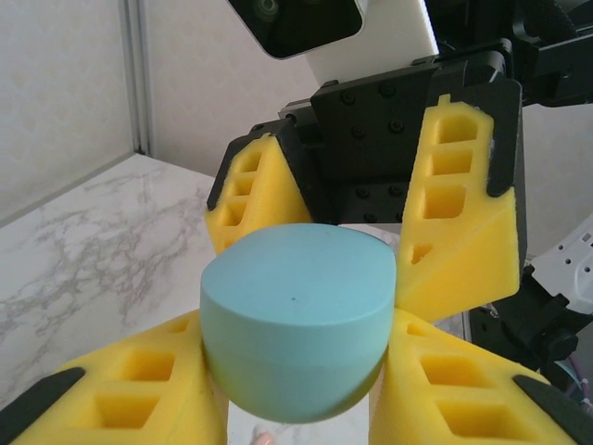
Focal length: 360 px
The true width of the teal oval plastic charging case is 37 millimeters.
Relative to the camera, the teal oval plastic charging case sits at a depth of 65 millimeters.
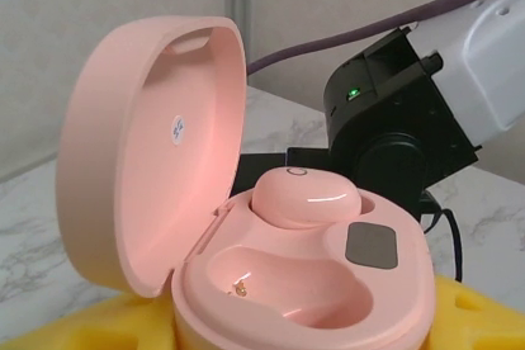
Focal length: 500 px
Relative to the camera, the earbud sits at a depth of 91 millimeters.
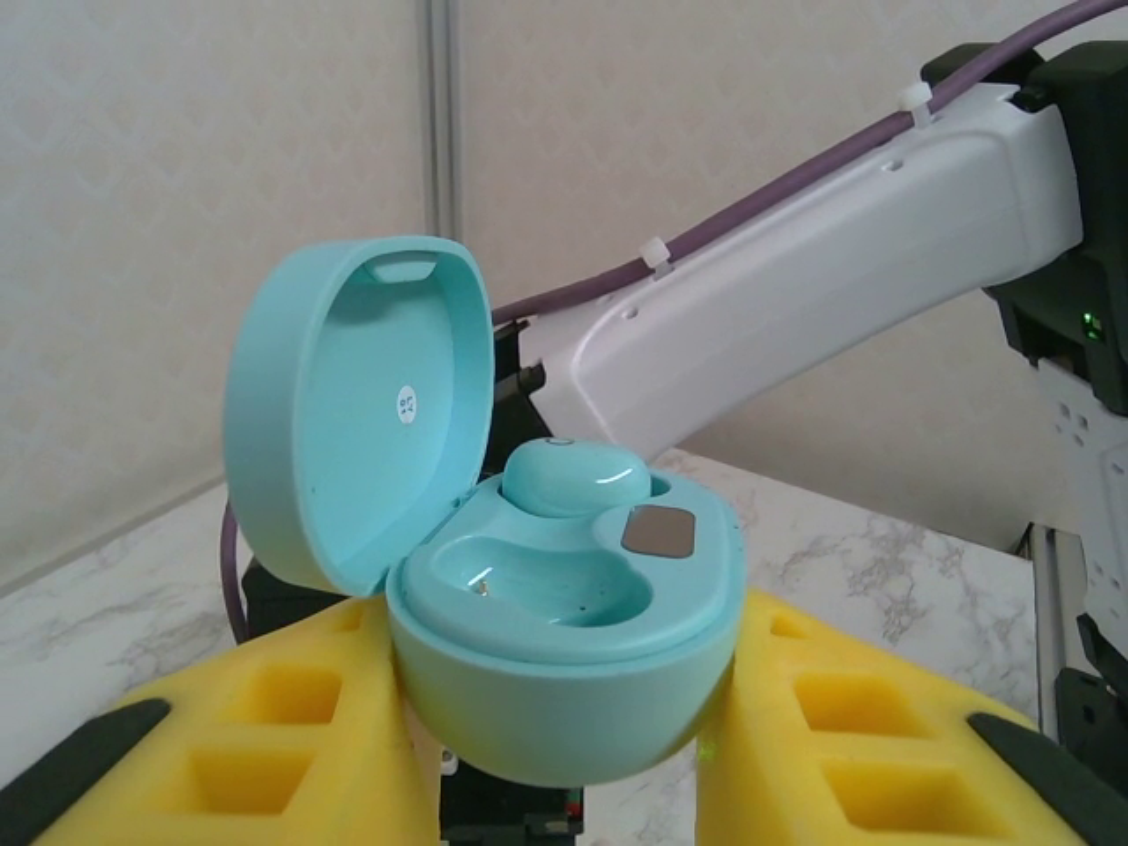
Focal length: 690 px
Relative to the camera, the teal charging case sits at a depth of 80 millimeters.
